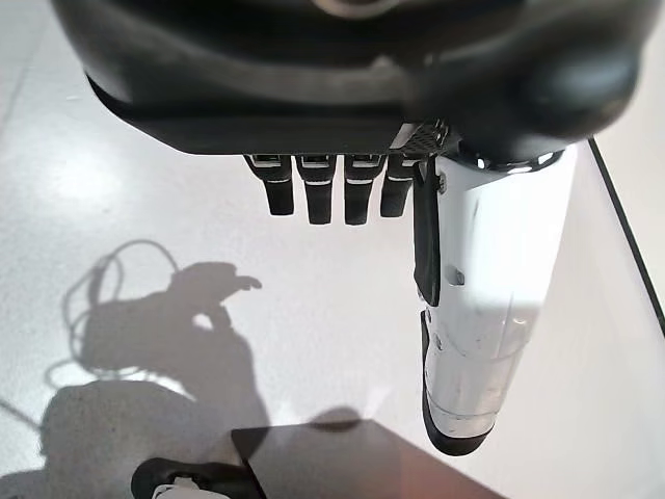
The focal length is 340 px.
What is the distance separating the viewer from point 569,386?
0.925 meters

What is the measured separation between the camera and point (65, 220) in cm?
48.6

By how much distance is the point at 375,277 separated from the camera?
2.348 feet

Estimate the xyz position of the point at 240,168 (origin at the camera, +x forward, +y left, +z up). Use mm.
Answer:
(637, 190, 142)

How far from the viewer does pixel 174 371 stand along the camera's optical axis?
19.78 inches

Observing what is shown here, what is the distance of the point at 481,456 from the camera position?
736 millimetres

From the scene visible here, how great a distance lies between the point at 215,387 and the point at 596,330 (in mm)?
1130

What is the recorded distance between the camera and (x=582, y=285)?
1.076m

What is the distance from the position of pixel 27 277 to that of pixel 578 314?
1.292 meters

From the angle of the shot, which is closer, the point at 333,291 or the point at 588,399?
the point at 333,291

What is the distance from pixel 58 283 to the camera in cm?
46.4

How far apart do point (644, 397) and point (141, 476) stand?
4.729 ft

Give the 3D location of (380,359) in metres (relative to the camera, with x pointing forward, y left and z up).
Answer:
(0.675, -0.079, -0.231)

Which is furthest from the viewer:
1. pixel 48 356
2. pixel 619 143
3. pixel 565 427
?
pixel 619 143

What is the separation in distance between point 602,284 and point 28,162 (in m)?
1.507

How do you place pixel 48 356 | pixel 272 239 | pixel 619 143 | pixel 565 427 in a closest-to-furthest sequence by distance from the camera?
pixel 48 356 < pixel 272 239 < pixel 565 427 < pixel 619 143

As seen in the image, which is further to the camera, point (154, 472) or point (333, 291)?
point (333, 291)

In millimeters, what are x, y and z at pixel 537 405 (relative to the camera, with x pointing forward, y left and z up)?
(849, -495, -409)

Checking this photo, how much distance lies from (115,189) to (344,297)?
43.1 centimetres

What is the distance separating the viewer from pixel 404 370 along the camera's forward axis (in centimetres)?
69.3

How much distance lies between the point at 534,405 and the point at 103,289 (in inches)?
37.89

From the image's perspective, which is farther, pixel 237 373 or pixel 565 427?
pixel 565 427

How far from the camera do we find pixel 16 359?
425 millimetres
